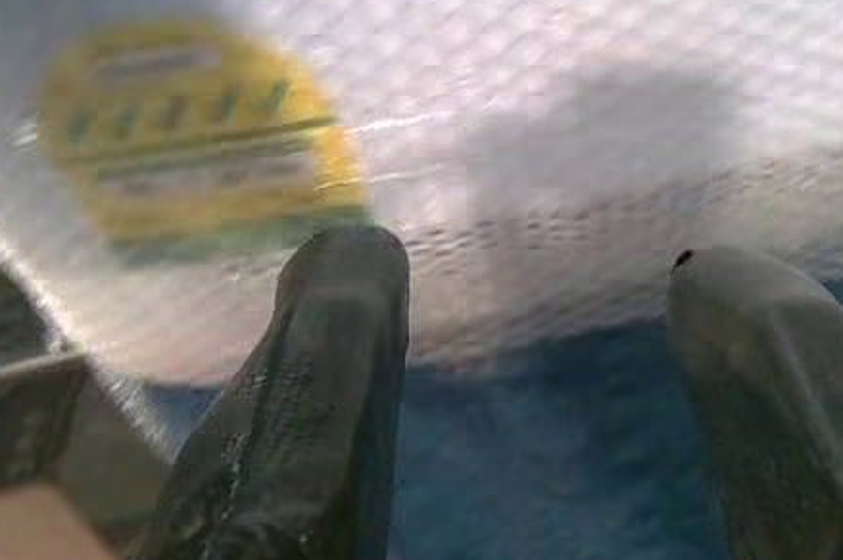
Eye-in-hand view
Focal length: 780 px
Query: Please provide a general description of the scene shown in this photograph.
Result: Two dark gripper fingers extend upward from the lower part of the view, in front of a pale, textured material bearing a rounded yellow and green label. A blue surface is visible below the material, and a dark, angular object appears at the lower left. Much of the image is blurred.
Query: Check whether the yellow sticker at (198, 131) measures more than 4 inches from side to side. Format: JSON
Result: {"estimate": false}
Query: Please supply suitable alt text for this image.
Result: A blurred close-up of two dark gripper fingers in front of a pale, textured material with a yellow and green label.
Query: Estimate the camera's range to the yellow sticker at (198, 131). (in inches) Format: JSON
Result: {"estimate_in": 8.1}
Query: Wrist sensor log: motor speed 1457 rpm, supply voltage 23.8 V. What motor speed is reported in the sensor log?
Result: The reported motor speed is 1457 rpm.
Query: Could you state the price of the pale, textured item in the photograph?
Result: The price of the item cannot be determined from the photograph.
